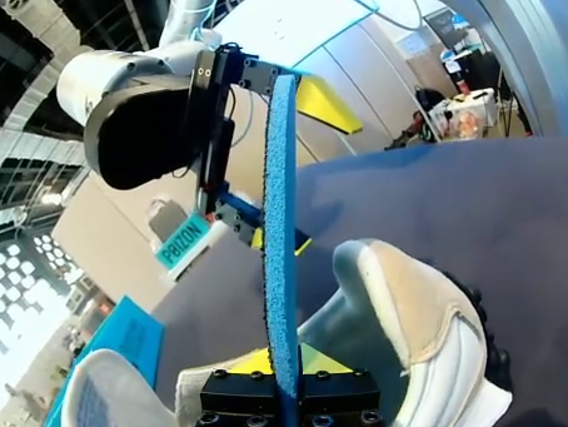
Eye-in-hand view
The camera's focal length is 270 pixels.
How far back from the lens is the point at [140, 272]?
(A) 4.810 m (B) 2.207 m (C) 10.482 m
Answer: (B)
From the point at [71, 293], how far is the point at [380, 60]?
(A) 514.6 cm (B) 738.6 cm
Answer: (A)
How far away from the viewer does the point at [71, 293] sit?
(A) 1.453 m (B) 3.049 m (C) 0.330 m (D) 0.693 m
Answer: (B)
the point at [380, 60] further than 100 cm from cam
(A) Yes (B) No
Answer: (A)
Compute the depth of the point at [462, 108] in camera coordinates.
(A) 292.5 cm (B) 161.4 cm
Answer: (B)
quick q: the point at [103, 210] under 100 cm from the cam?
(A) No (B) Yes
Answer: (A)
